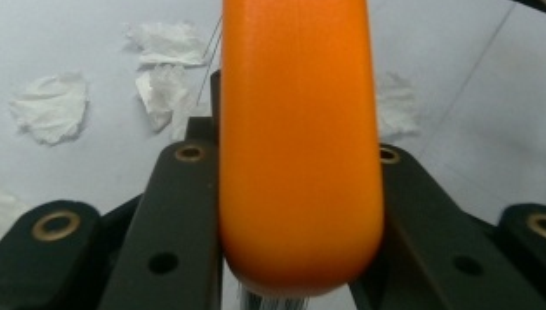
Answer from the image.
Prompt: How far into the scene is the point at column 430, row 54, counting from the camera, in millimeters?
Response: 304 mm.

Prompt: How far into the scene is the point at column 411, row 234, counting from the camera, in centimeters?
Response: Maybe 6.4 cm.

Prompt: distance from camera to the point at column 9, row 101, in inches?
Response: The depth is 8.1 in.

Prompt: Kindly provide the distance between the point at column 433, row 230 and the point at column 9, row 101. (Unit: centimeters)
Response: Around 23.3 cm, point to point.

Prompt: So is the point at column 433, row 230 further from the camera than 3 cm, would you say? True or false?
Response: True

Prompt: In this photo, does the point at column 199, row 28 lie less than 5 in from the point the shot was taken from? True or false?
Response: False

